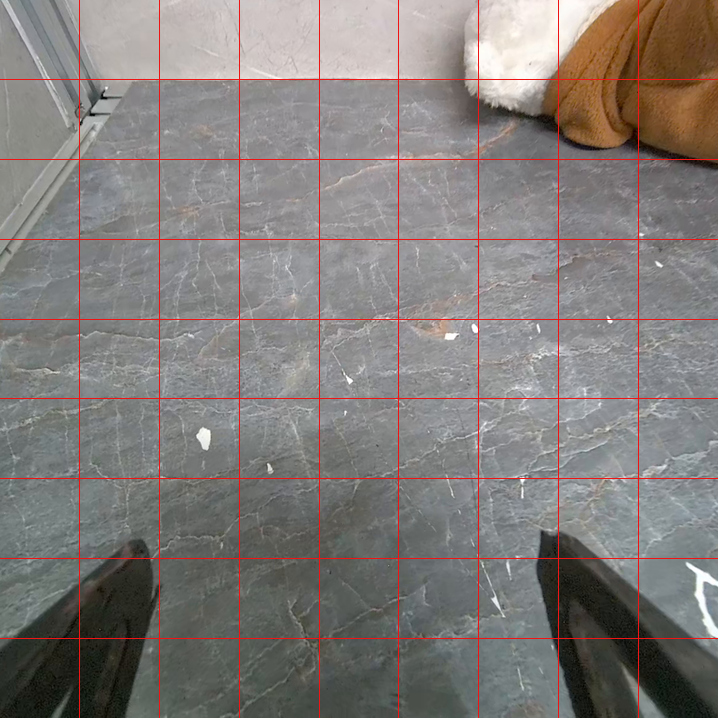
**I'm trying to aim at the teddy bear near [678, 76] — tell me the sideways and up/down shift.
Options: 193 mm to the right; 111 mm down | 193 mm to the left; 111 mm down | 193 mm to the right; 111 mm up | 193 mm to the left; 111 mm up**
193 mm to the right; 111 mm up

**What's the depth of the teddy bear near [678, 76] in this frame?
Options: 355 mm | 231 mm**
231 mm

